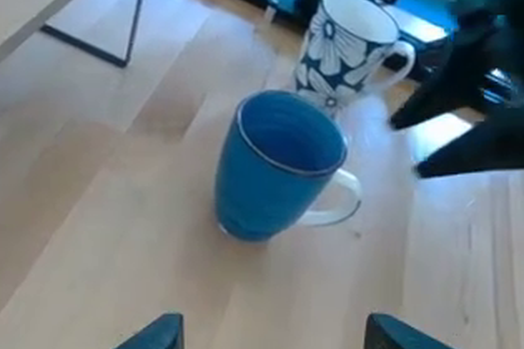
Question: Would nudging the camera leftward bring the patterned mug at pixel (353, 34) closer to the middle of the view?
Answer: no

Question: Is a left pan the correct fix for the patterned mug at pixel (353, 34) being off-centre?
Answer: no

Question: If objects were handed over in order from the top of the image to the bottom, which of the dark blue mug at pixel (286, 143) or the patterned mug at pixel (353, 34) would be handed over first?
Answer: the patterned mug

